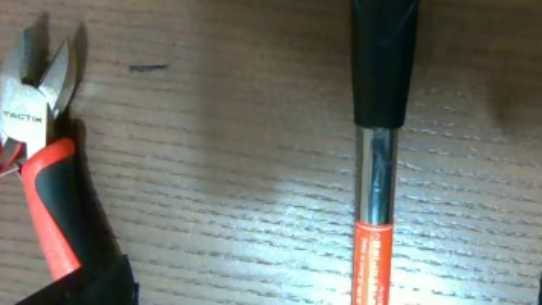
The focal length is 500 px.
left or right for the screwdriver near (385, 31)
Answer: Right
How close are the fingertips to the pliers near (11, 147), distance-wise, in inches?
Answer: 3.6in
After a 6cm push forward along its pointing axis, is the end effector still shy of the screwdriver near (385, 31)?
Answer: No
